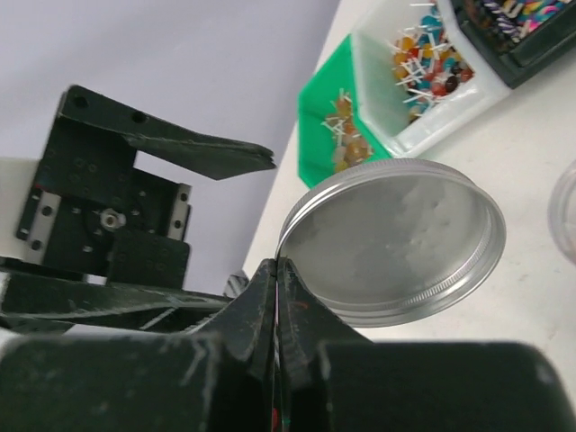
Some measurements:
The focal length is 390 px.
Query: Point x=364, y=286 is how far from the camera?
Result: That's 0.166 metres.
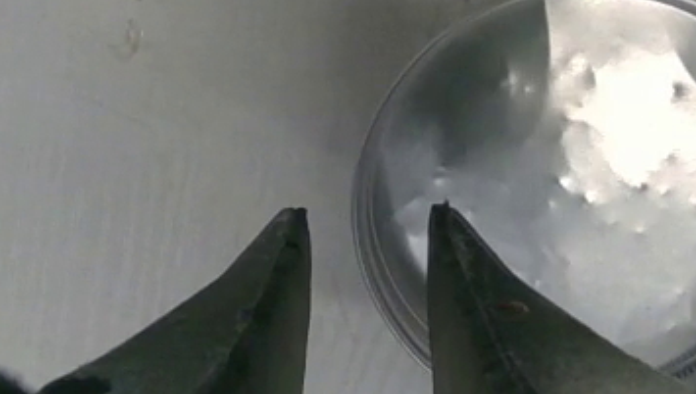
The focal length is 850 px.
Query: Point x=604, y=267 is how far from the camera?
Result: That's 0.165 metres.
